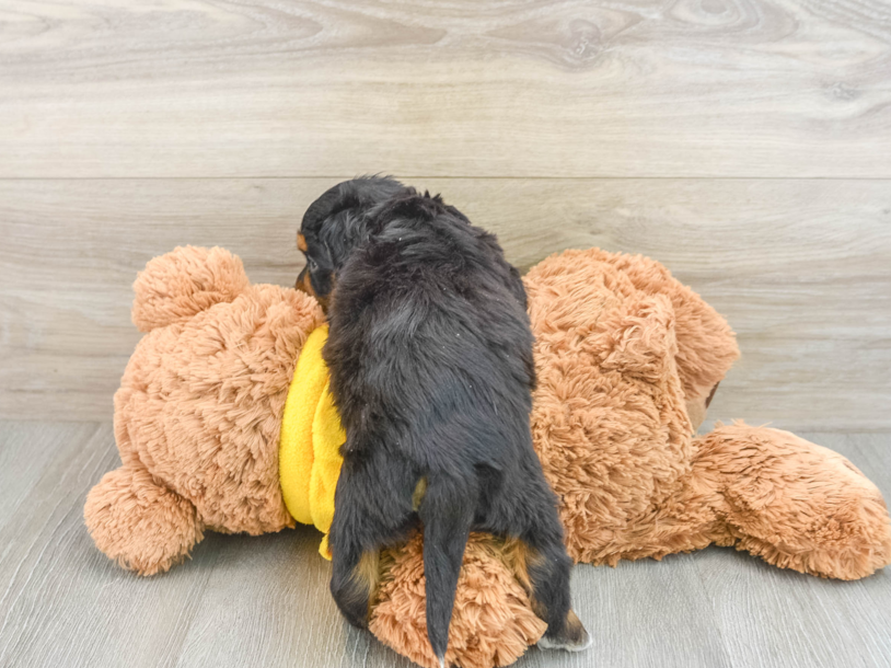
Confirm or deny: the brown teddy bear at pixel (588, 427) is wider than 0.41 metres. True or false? false
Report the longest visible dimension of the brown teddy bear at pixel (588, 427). Approximately 0.472 metres.
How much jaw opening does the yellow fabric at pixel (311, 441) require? Just about 0.038 metres.
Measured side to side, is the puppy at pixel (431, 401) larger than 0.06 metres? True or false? true
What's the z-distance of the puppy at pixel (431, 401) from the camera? That's 0.511 metres.
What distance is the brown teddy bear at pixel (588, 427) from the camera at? It's about 0.604 metres away.
